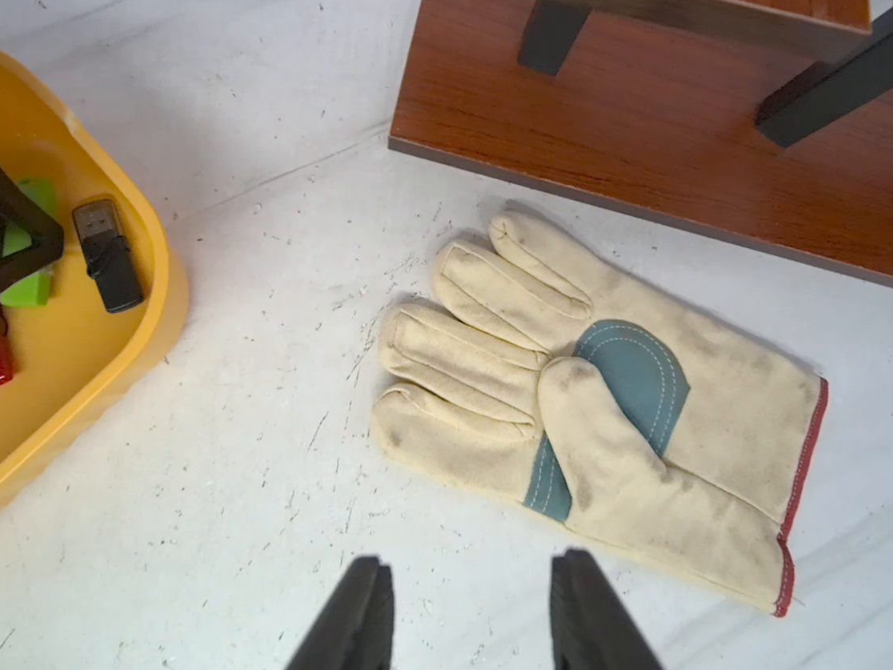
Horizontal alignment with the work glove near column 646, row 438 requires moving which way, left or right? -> Right.
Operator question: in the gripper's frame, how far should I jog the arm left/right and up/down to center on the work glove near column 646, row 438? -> 9.6cm to the right / 11.9cm down.
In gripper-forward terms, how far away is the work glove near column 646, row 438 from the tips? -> 16.7cm.
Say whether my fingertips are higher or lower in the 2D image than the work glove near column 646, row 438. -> Lower.
